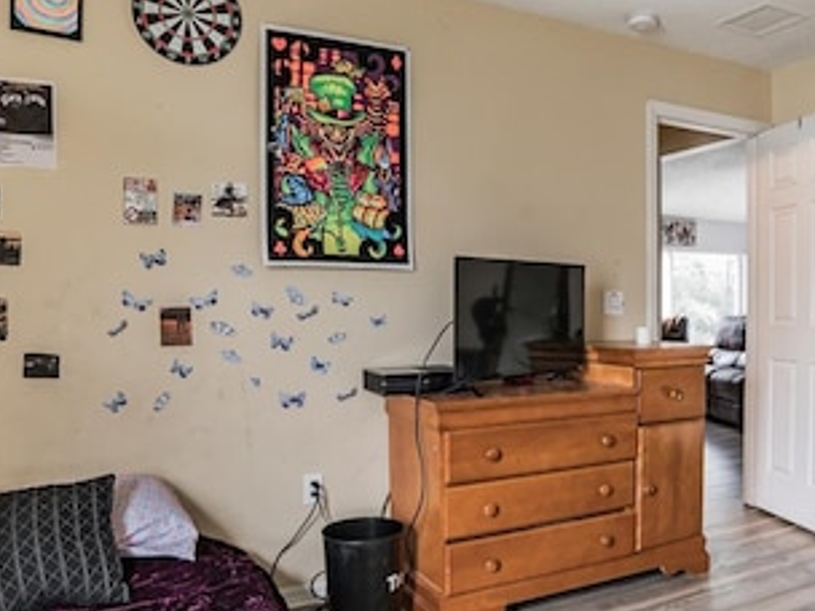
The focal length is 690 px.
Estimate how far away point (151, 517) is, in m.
2.152
